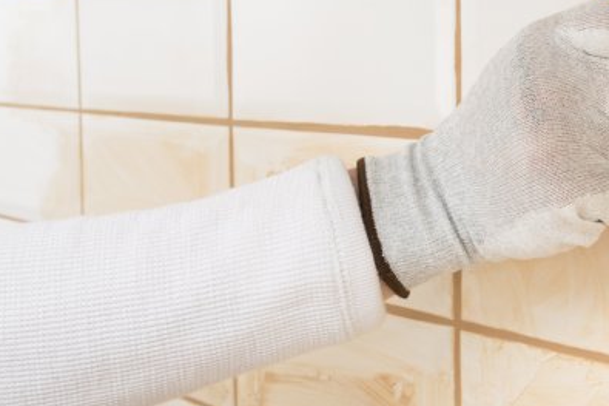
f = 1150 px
Depth-wise, how much farther is pixel (409, 76) than the glove cuff @ (410, 218)? (Unit: cm)

11.8 cm

Roughly how far is the white knit glove @ (540, 141) from the dark elastic wristband @ (375, 235) in the actual scene? (Unit: cm)

10.1 cm

Given 120 cm, is the white knit glove @ (540, 141) nearer the camera than that?

yes

How far are pixel (480, 309) and the glove cuff @ (410, 218) from each other? (Unit: cm)

12.3 cm

How far back is pixel (480, 309) relative to the dark elastic wristband @ (375, 235), as seen by the camera? (Unit: cm)

9.8 cm

Distance of pixel (352, 30) from camera < 40 cm?

no

